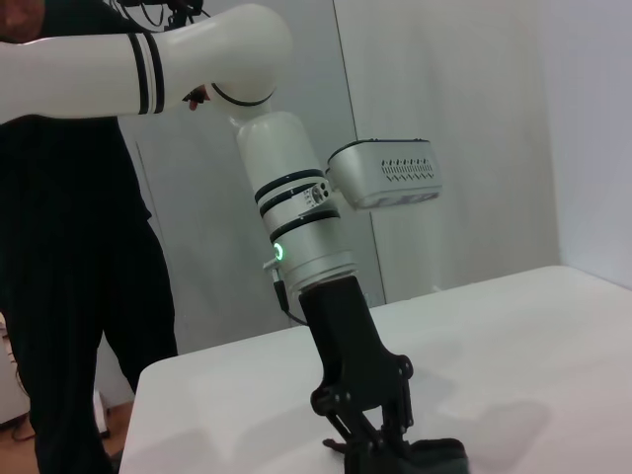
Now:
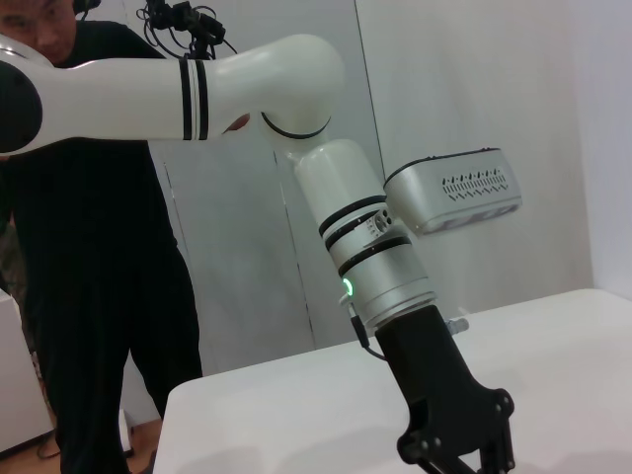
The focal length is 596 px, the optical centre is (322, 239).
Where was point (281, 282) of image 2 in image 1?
[258, 263]
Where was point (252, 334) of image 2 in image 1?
[228, 315]
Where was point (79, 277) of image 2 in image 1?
[50, 259]
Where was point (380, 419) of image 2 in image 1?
hidden
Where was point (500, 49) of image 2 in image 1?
[473, 29]
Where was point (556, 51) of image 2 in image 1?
[527, 31]
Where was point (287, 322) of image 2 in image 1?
[264, 303]
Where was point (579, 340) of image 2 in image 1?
[543, 316]
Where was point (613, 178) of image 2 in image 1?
[579, 157]
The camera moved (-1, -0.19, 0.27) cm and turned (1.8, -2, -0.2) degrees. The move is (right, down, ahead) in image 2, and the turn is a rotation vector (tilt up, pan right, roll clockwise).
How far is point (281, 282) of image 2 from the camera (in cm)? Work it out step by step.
In image 1: (258, 263)
Lens distortion: small
Without the rotation = (258, 263) rotated by (-1.8, 2, 0.2) degrees = (279, 281)
Shift in x = 279 - 281 = -2 px, too small to triangulate
Depth ≈ 213.5 cm
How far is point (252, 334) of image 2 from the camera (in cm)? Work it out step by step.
In image 1: (228, 315)
Lens distortion: small
Without the rotation = (228, 315) rotated by (-1.8, 2, 0.2) degrees = (249, 333)
Shift in x = 249 - 252 = -3 px, too small to triangulate
Depth ≈ 213.9 cm
